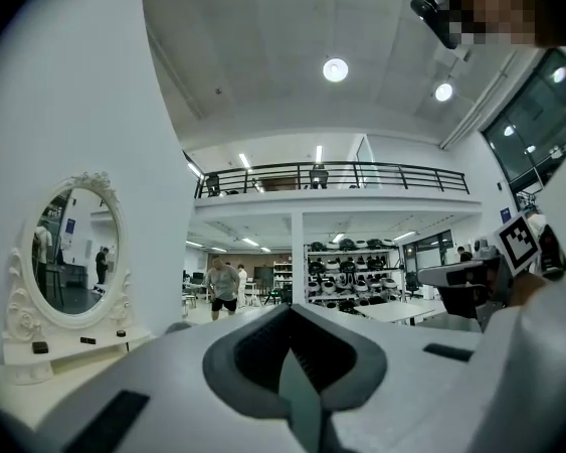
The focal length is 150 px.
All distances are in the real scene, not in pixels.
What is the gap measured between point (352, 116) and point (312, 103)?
1164 mm

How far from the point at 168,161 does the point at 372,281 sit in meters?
3.631

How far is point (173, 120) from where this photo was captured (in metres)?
3.615

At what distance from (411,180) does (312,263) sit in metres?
3.234

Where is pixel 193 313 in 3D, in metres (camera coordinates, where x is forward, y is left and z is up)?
(3.708, 2.642, -2.541)

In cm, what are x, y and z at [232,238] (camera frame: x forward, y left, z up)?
(484.8, 165.7, -37.7)

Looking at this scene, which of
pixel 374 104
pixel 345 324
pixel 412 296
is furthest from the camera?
pixel 412 296

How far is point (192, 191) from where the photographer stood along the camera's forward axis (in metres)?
1.290

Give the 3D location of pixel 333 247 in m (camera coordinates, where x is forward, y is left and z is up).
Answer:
(2.867, -0.988, -0.404)

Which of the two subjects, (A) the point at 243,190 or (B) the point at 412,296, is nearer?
(A) the point at 243,190

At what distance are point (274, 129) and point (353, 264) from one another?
3977mm

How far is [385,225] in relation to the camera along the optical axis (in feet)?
12.699

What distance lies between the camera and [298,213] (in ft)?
9.780

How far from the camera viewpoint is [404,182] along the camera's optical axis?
2.974 m

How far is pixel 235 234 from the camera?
4855 mm

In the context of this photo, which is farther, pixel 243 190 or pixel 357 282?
pixel 243 190

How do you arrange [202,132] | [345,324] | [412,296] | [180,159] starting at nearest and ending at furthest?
[345,324] < [180,159] < [202,132] < [412,296]

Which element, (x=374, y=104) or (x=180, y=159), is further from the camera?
(x=374, y=104)

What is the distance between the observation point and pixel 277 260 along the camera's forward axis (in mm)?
6639

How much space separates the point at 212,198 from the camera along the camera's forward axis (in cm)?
327.1

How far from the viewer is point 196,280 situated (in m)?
5.172

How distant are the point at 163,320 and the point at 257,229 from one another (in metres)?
3.728

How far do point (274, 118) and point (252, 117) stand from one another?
0.626 metres
